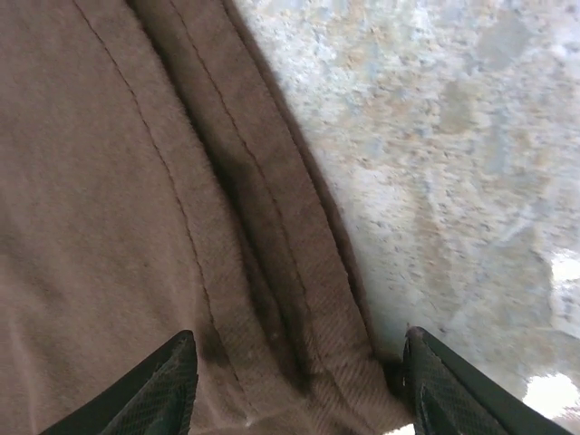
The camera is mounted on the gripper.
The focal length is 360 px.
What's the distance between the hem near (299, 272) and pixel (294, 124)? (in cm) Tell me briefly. The distance of the hem near (299, 272) from pixel (294, 124) is about 4.0 cm.
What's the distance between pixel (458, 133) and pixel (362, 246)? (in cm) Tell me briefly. The distance of pixel (458, 133) from pixel (362, 246) is about 3.6 cm.
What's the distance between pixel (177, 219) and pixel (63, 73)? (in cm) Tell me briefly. The distance of pixel (177, 219) from pixel (63, 73) is about 6.7 cm.
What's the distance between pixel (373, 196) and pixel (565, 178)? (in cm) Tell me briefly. The distance of pixel (373, 196) from pixel (565, 178) is about 4.2 cm.
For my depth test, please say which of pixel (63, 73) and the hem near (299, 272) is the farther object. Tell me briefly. Of the pair pixel (63, 73) and the hem near (299, 272), the one farther out is pixel (63, 73).
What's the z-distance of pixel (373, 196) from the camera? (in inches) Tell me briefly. From the lens, pixel (373, 196) is about 3.7 in away.
